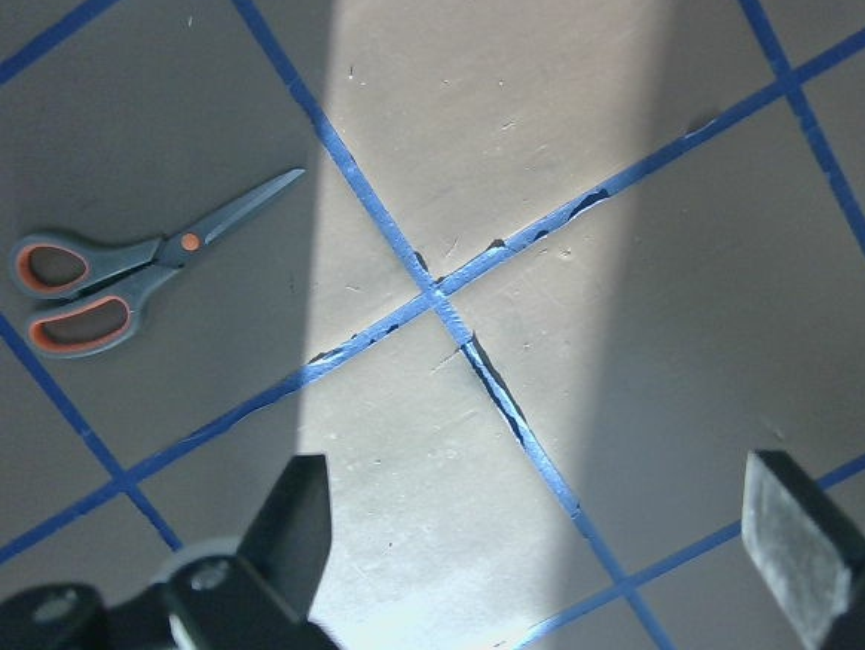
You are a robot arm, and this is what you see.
The axial distance from the jaws to the scissors is 0.252 m.
The lateral move that lines the hand up with the scissors is 0.246 m to the left.
